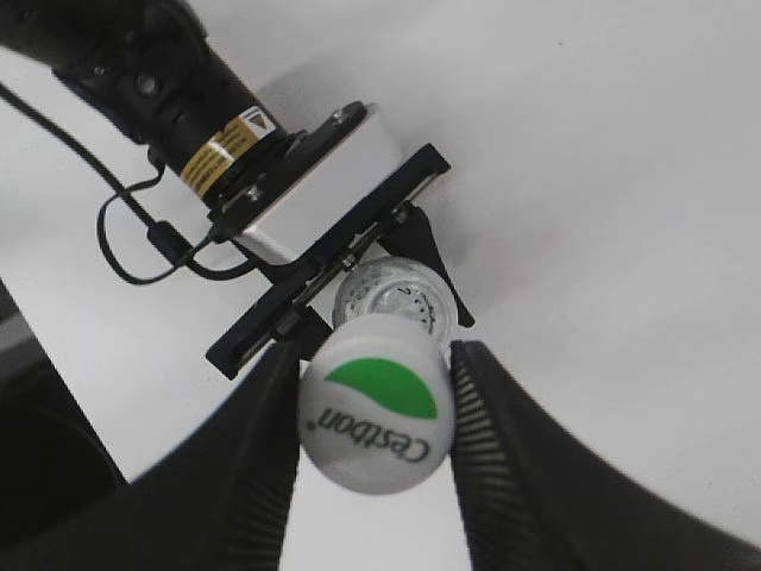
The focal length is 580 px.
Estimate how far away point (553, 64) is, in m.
0.385
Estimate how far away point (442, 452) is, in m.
0.108
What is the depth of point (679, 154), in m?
0.382
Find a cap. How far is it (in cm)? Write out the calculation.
Location: (375, 405)
Opposite edges: (376, 314), (376, 494)
Span in pixels = 494 - 314 = 180 px
True span: about 3.3 cm
Distance from the camera = focal length * true span / span in pixels = 580 * 3.3 / 180 = 10.6 cm
